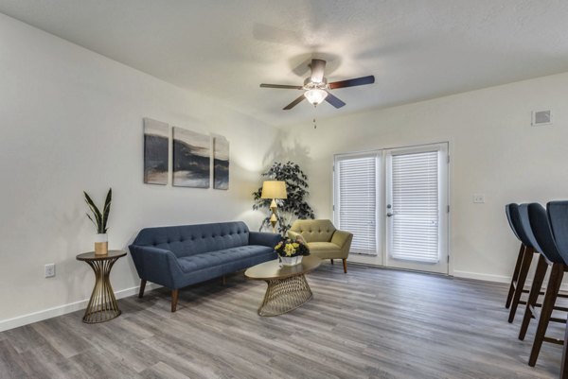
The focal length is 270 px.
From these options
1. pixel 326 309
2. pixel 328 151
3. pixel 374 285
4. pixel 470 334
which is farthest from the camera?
pixel 328 151

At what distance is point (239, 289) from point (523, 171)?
13.6 feet

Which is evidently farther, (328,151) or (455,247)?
(328,151)

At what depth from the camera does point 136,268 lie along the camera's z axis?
3289 mm

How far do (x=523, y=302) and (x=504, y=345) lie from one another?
1.05 metres

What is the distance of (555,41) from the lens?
9.12ft

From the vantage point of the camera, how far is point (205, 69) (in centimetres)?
341

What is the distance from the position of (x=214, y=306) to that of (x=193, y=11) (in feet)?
9.51

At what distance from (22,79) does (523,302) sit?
17.9ft

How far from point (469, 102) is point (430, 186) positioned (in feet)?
4.46

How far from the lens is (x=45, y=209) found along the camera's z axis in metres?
2.69

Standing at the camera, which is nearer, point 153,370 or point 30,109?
point 153,370

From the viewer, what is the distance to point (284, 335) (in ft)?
7.72

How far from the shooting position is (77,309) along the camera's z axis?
2861 mm

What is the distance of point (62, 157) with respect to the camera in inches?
110

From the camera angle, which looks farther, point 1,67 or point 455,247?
point 455,247

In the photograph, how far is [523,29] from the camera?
2584 millimetres

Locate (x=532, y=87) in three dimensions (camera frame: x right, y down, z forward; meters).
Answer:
(3.35, -1.38, 3.70)

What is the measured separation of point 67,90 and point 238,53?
1.82 metres

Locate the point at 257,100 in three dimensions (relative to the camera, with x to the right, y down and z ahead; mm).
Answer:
(-435, -1436, 4426)

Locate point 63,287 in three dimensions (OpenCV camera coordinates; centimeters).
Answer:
(-223, 100, 278)

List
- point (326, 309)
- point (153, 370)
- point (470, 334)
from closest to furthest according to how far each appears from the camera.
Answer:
point (153, 370) < point (470, 334) < point (326, 309)

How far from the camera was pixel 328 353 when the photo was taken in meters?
2.06
